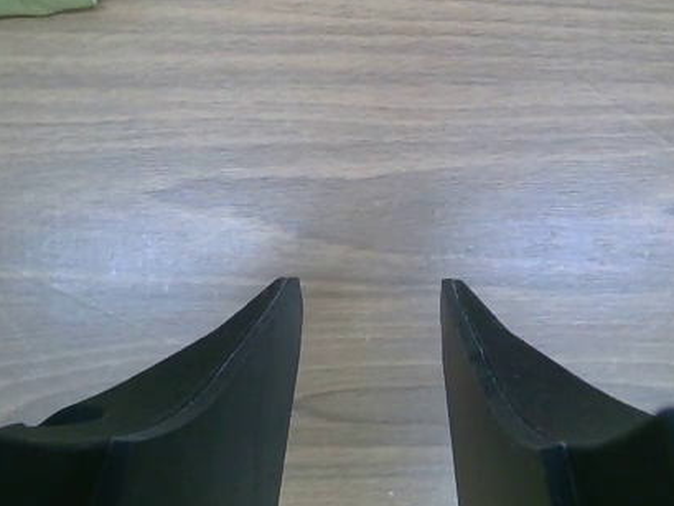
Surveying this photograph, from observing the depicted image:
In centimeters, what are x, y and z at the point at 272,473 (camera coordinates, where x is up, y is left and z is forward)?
(-3.9, 1.1, 12.0)

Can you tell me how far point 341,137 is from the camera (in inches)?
9.09

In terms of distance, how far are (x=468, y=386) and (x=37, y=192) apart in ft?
0.612

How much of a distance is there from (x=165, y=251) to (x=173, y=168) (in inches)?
1.13

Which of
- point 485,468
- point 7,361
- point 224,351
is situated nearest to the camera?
point 485,468

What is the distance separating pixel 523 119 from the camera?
0.764 feet

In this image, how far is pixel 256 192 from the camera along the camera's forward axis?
230mm

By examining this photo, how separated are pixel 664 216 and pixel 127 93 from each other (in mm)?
202

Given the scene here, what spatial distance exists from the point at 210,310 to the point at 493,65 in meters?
0.136

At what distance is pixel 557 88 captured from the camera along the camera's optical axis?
233mm

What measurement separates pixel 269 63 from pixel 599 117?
0.124 m

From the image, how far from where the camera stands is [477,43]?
232mm

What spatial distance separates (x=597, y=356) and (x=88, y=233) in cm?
18.7

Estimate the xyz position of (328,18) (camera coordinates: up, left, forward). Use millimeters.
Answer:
(85, 3, 231)

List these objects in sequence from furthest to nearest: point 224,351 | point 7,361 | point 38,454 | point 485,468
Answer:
point 7,361 → point 224,351 → point 485,468 → point 38,454

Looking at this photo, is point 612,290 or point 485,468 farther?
point 612,290

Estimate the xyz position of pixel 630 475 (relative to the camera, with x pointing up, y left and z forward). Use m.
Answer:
(-0.013, -0.017, 0.037)

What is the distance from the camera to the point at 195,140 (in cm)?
22.9

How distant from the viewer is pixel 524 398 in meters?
0.080

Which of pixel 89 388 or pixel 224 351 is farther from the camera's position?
pixel 89 388

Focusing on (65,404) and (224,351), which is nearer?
(224,351)

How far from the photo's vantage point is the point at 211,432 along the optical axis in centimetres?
8.2

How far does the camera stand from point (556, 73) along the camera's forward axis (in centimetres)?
23.3
